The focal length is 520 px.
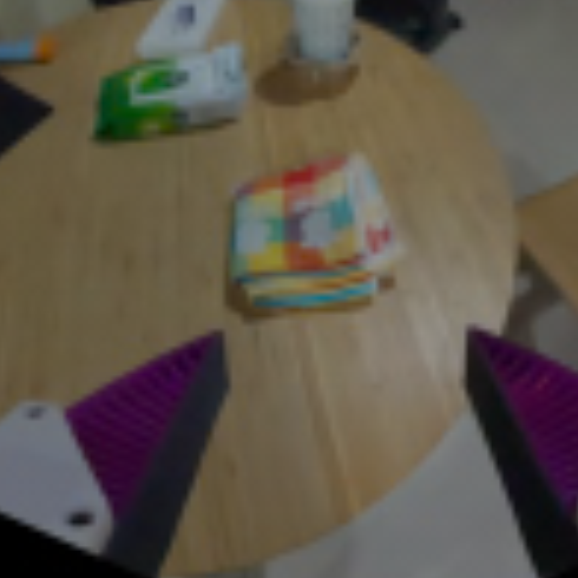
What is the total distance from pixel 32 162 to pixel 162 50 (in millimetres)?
257

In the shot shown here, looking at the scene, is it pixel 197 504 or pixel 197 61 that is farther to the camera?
pixel 197 61

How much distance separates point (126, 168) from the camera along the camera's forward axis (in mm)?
589

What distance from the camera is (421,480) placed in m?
1.16

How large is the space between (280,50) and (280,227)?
0.37 meters

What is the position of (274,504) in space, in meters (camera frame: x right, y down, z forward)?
(-0.016, 0.174, 0.384)

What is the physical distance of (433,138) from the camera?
1.936 ft

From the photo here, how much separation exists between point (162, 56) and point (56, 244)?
34.5cm

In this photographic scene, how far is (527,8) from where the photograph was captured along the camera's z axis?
90.34 inches

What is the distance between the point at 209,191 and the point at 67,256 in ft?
0.57

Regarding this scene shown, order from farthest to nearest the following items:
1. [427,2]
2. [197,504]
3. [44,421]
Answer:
[427,2]
[197,504]
[44,421]

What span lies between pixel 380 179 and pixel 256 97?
0.22 meters

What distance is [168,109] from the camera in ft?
1.95

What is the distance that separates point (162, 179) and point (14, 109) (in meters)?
0.30

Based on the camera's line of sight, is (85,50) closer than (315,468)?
No

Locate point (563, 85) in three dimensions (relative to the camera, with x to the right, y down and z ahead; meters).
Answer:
(1.216, -0.847, 1.921)

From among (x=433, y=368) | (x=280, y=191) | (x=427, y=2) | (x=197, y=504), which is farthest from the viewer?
(x=427, y=2)

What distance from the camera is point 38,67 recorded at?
72.2 cm

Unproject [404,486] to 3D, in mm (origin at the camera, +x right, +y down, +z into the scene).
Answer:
(253, 490, 1157)

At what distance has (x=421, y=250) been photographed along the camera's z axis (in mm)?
504

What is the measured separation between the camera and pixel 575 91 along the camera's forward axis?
1.89m

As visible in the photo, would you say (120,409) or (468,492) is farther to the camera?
(468,492)

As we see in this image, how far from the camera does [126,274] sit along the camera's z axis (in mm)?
504
